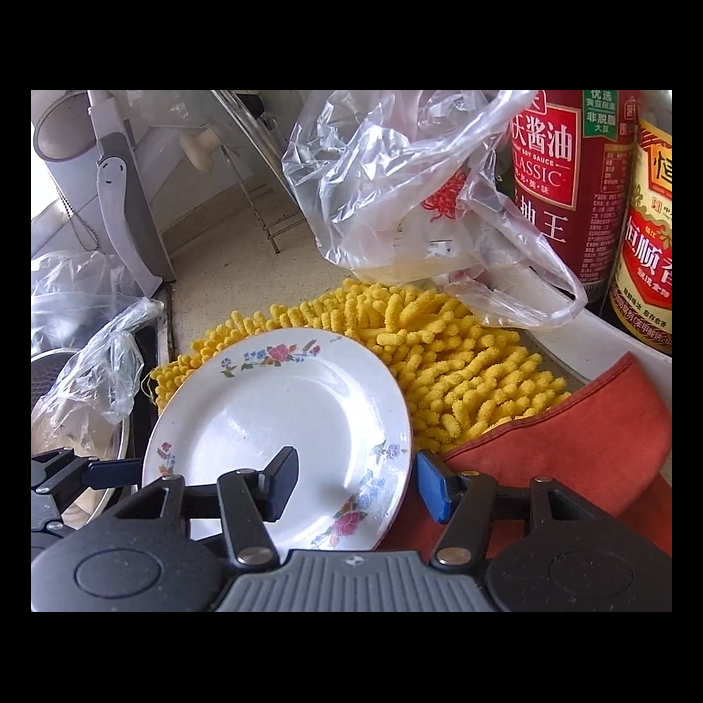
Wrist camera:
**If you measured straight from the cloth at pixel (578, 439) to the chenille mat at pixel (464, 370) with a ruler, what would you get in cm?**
A string stretched from the cloth at pixel (578, 439) to the chenille mat at pixel (464, 370) would measure 7 cm.

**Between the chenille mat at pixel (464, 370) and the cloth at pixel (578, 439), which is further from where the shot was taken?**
As for the cloth at pixel (578, 439) and the chenille mat at pixel (464, 370), the farther away is the chenille mat.

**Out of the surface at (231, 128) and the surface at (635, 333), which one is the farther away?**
Of the pair the surface at (231, 128) and the surface at (635, 333), the one farther out is the surface at (231, 128).

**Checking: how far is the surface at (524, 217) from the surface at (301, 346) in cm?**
A straight line from the surface at (524, 217) to the surface at (301, 346) would be 15 cm long.

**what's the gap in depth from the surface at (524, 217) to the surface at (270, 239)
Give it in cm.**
The distance from the camera to the surface at (270, 239) exceeds that to the surface at (524, 217) by 27 cm.

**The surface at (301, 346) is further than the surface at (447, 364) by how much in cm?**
Seen from the camera, the surface at (301, 346) lies further off than the surface at (447, 364) by about 3 cm.

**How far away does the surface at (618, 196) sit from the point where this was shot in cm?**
Measured from the camera, the surface at (618, 196) is 10 cm away.

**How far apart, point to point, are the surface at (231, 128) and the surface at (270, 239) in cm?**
The estimated distance from the surface at (270, 239) to the surface at (231, 128) is 14 cm.

